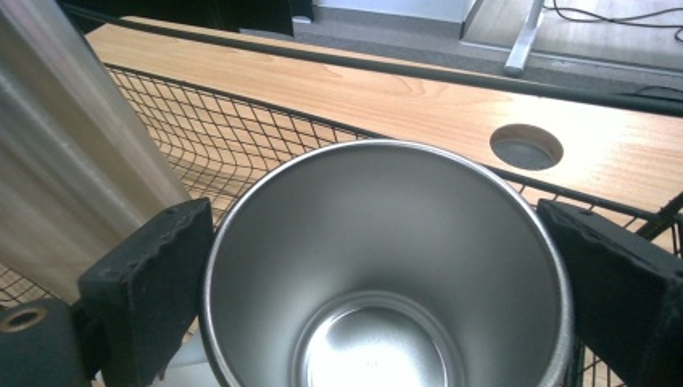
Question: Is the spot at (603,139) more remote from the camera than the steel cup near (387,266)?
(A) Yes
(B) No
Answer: A

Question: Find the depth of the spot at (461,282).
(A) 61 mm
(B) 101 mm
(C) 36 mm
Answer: B

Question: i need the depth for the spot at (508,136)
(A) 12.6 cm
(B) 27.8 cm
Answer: B

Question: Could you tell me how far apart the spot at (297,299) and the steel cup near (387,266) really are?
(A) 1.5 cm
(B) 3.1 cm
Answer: B

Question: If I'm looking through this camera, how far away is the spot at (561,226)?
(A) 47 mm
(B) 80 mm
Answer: B

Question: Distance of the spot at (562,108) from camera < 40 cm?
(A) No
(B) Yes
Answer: B

